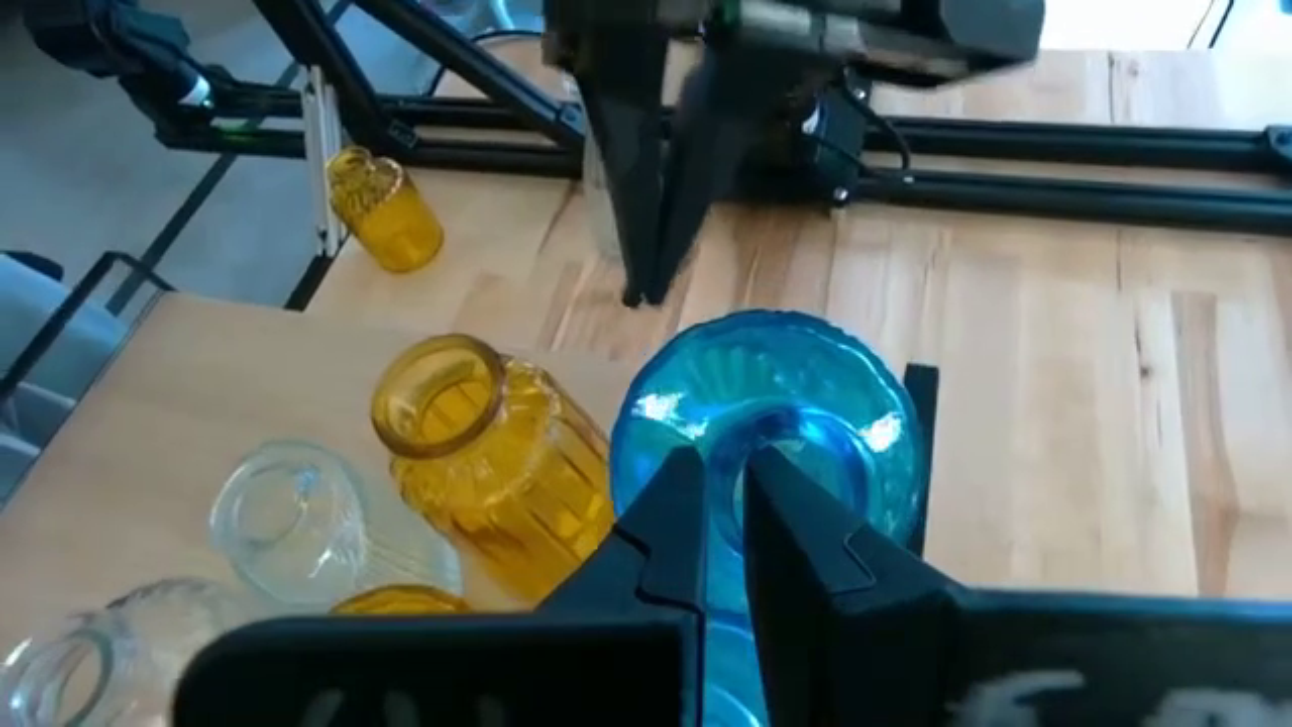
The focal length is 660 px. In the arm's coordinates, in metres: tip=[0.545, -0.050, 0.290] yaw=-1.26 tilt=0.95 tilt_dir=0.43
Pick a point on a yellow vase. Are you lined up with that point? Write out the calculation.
Yellow vase: pixel (499, 447)
Spot straight below the gripper: (765, 691)
Error right in the picture ≈ -0.062 m
Error up in the picture ≈ 0.033 m
Picture right, in the arm's axes = (cos(yaw), sin(yaw)) = (cos(-1.26), sin(-1.26)) = (0.306, -0.952)
Picture up, in the arm's axes = (-sin(yaw), cos(yaw)) = (0.952, 0.306)
Move = error right × picture right + error up × picture up = -0.062 × (0.306, -0.952) + 0.033 × (0.952, 0.306) = (0.012, 0.069) m
New position = tip + move = (0.545, -0.050) + (0.012, 0.069) = (0.557, 0.019) m
Length of the move = √(0.012² + 0.069²) = 0.070 m
Lined up (within 0.02 m)? 0.070 ≥ 0.02, so no
